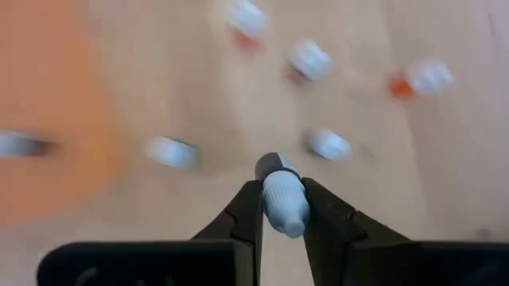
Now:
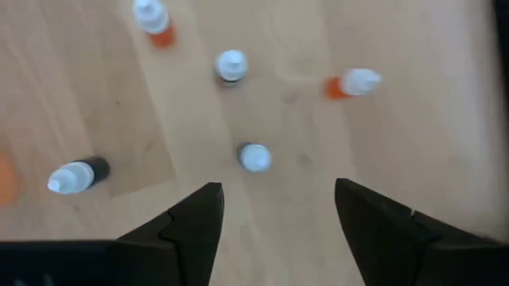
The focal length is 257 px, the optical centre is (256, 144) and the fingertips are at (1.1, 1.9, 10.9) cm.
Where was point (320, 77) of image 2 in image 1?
[384, 75]
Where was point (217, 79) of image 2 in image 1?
[292, 76]
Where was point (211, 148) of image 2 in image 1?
[284, 139]
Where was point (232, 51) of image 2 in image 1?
[309, 46]
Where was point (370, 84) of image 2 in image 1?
[441, 77]
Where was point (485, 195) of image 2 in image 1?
out of view
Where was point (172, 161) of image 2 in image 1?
[250, 150]
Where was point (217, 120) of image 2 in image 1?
[290, 114]
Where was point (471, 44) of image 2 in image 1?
out of view
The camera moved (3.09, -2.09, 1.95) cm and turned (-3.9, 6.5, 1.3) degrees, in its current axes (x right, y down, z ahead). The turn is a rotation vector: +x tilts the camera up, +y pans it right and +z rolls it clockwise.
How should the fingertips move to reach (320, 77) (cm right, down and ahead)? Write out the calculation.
Match in image 1: (384, 75)
Lens distortion: small
Corrected for the turn = (384, 75) rotated by (3.9, -6.5, -1.3) degrees = (350, 57)
Parallax in x = 350 - 320 = 30 px
Pixels from centre = 350 - 256 = 94 px
Depth = (focal length · move right - pixels from centre · move ahead) / parallax = (257 · 3.09 - 94 · 1.95) / 30 = (794.13 - 183.3) / 30 = 610.83 / 30 = 20.4 cm
Right of the camera = (x - centre x) · depth / focal length = (320 - 256) · 20.4 / 257 = 5.1 cm
Down from the camera = (y - centre y) · depth / focal length = (77 - 144) · 20.4 / 257 = -5.3 cm
Offset = (right, down, depth) - fingertips = (5.1, -5.3, 20.4) - (1.1, 1.9, 10.9) = (4.0, -7.2, 9.5) cm
Between the fingers? no
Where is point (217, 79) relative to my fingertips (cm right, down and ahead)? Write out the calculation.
Match in image 1: (292, 76)
Lens distortion: small
Corrected for the turn = (292, 76) rotated by (3.9, -6.5, -1.3) degrees = (261, 57)
Parallax in x = 261 - 217 = 44 px
Pixels from centre = 261 - 256 = 5 px
Depth = (focal length · move right - pixels from centre · move ahead) / parallax = (257 · 3.09 - 5 · 1.95) / 44 = (794.13 - 9.75) / 44 = 784.38 / 44 = 17.8 cm
Right of the camera = (x - centre x) · depth / focal length = (217 - 256) · 17.8 / 257 = -2.7 cm
Down from the camera = (y - centre y) · depth / focal length = (79 - 144) · 17.8 / 257 = -4.5 cm
Offset = (right, down, depth) - fingertips = (-2.7, -4.5, 17.8) - (1.1, 1.9, 10.9) = (-3.8, -6.4, 6.9) cm
Between the fingers? no
